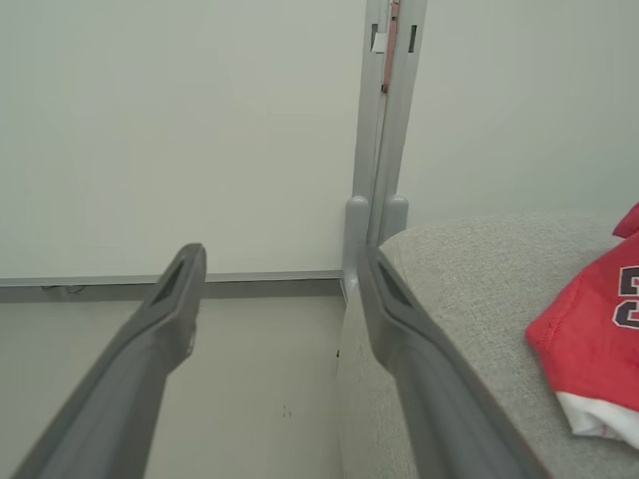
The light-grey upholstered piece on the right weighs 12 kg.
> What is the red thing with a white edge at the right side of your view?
It looks like a piece of clothing, possibly a sports jersey.
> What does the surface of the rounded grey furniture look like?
It has a fine, speckled woven-fabric texture.
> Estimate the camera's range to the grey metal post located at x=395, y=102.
23.0 inches
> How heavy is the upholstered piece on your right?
It weighs 12 kg.
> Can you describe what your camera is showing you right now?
I see my two grey gripper fingers in front of plain off-white panels, with a metal upright between the panels and a pale smooth floor below. On the right is a rounded, light-grey upholstered piece of furniture. A red and white fabric item is lying on top of it.
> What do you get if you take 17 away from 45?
28
